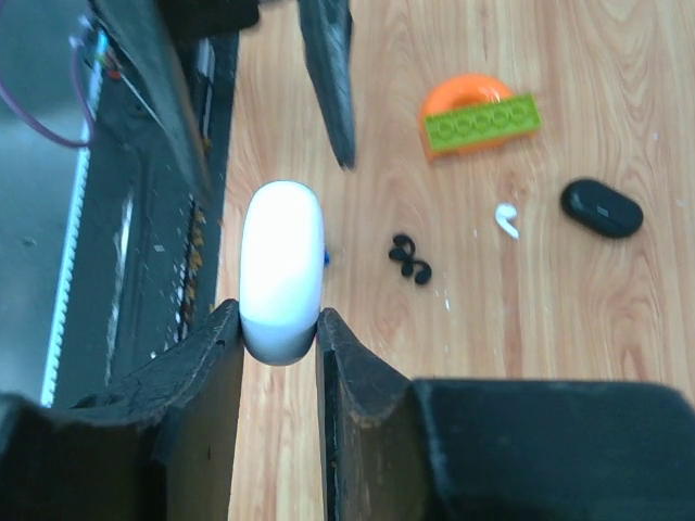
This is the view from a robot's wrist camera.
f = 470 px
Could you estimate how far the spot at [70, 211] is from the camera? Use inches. 17.8
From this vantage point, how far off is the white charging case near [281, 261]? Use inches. 4.6
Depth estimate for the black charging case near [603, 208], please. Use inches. 16.2
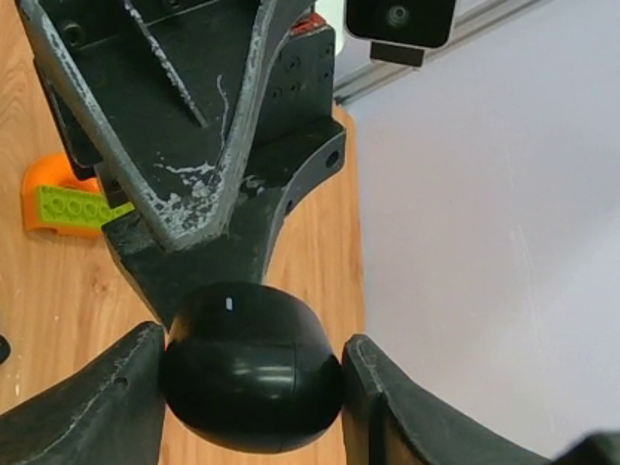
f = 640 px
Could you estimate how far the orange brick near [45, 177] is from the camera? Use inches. 21.6
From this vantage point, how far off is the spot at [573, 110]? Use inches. 32.3
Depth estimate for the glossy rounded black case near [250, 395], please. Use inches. 4.8
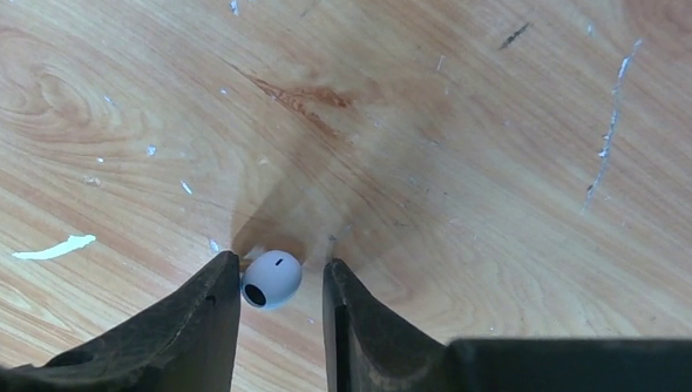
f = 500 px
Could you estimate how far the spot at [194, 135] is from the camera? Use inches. 5.0
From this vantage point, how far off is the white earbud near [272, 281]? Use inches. 5.7
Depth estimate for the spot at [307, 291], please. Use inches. 6.2
